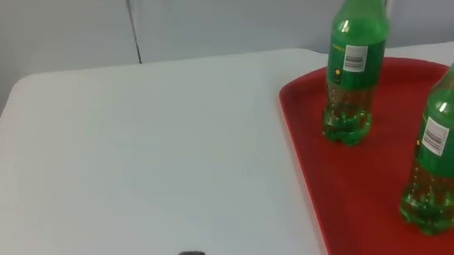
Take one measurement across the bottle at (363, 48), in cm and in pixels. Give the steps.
Physical size ≈ 5.7 cm
Edge pixels: (331, 42), (383, 52)
Apparent size = √((383 - 331)² + (52 - 42)²) = 53 px
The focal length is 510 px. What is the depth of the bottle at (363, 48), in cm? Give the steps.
Distance from the camera = focal length · physical size / apparent size = 510 · 5.7 / 53 = 54.8 cm
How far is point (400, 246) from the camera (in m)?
0.547
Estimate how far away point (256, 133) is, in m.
0.704
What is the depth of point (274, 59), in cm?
83.6
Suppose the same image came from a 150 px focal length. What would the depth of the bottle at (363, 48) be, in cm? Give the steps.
Distance from the camera = focal length · physical size / apparent size = 150 · 5.7 / 53 = 16.1 cm
